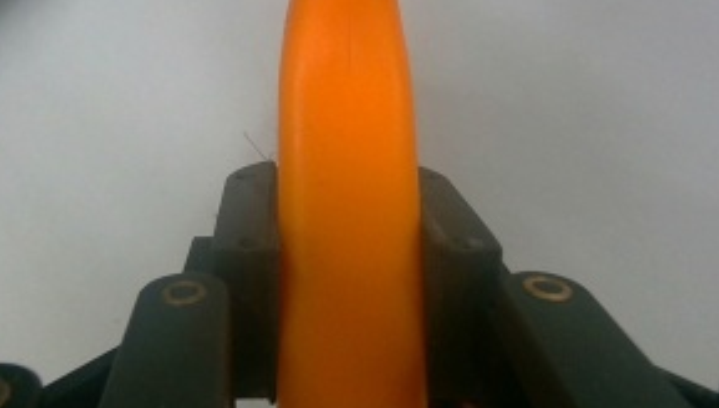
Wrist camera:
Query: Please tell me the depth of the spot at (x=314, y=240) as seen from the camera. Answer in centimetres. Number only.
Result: 8.0
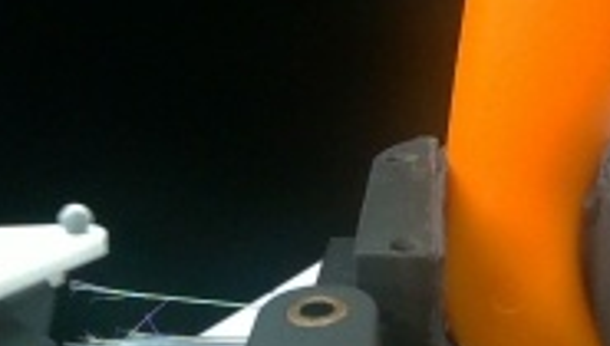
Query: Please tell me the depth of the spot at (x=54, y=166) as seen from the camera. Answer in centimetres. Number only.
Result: 109.6
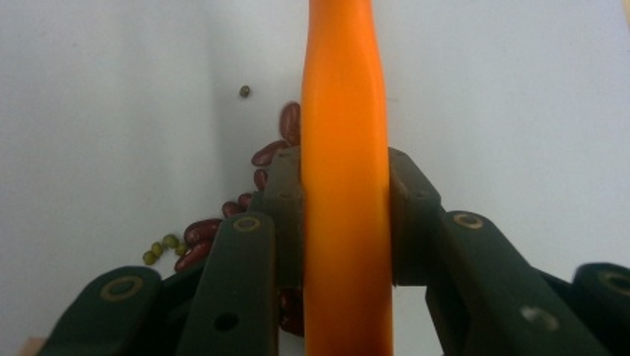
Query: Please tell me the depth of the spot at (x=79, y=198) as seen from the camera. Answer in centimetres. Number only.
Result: 11.3
